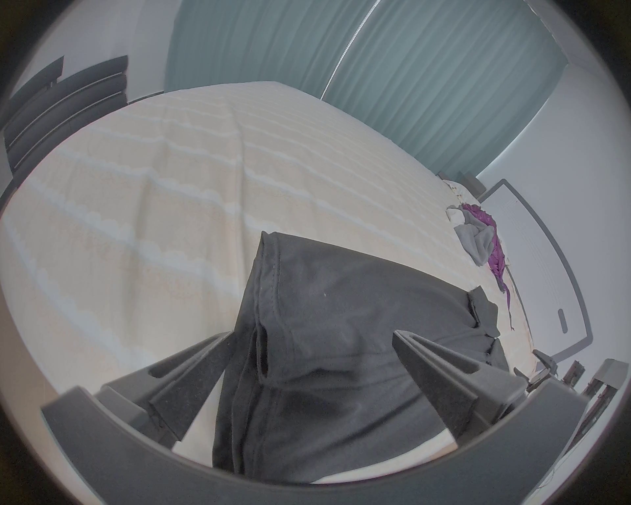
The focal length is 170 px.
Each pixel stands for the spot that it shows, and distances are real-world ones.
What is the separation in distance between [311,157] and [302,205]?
147 mm

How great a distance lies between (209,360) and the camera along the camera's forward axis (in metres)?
0.064

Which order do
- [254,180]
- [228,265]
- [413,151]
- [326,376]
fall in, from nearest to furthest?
[326,376], [228,265], [254,180], [413,151]

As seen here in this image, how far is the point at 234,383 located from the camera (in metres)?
0.085

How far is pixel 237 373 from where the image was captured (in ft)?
0.291

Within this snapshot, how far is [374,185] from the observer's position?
35.3 centimetres

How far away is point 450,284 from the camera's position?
0.859 ft

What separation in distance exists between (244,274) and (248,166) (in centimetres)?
15.7

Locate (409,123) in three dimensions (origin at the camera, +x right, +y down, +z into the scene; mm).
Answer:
(811, -1101, 1116)

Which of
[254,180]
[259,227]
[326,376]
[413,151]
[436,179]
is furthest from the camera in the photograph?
[413,151]

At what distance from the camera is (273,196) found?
19.8 centimetres

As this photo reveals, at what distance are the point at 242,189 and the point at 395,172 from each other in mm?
524

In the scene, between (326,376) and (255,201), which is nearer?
(326,376)

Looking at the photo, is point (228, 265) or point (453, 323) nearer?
point (228, 265)

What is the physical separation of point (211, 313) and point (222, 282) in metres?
0.026

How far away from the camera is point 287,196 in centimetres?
20.8

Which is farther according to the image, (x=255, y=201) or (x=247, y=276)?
(x=255, y=201)

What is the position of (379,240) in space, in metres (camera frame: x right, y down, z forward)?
(0.097, -0.018, 0.246)

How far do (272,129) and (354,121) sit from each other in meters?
0.803

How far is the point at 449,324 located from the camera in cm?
19.6

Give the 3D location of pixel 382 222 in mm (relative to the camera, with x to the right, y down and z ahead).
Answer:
(116, -52, 279)

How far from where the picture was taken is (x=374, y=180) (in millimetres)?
372

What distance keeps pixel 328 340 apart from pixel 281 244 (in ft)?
0.293
